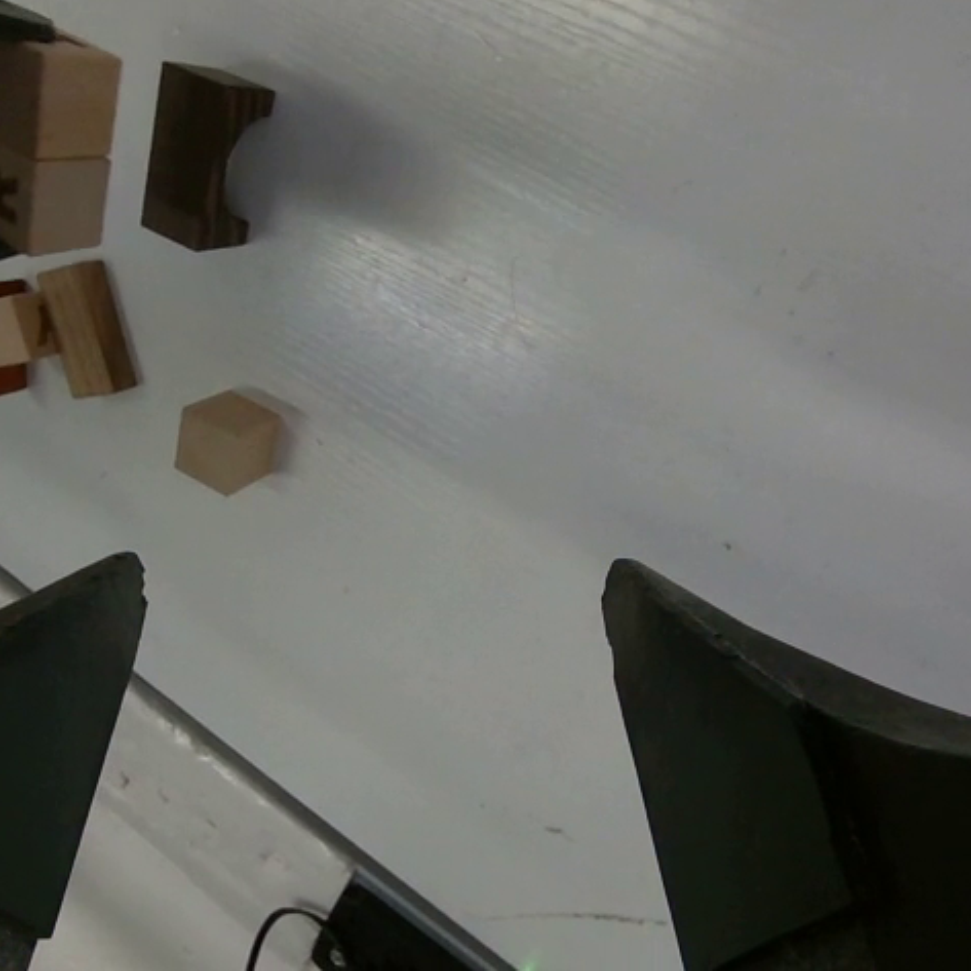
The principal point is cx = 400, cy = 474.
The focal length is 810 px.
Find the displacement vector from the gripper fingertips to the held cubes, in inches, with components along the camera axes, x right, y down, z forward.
(-3.9, -4.4, 3.2)
